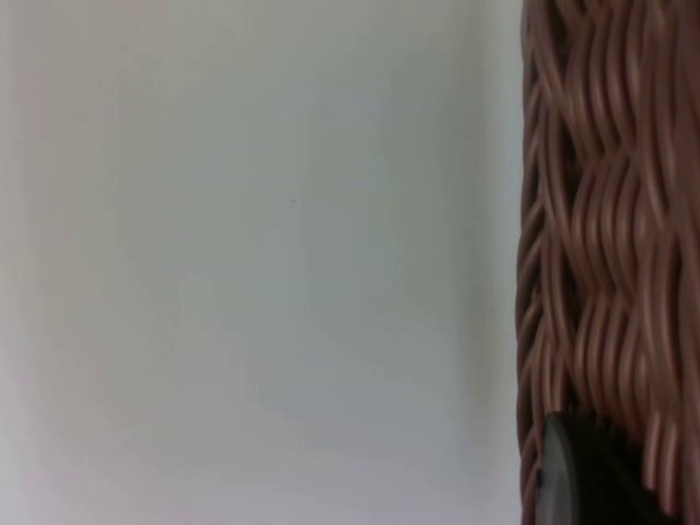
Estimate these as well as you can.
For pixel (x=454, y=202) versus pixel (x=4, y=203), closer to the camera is pixel (x=4, y=203).
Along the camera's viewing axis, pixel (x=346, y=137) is 324 millimetres out.
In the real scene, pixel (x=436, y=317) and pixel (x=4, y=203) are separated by 201 millimetres, point to point.
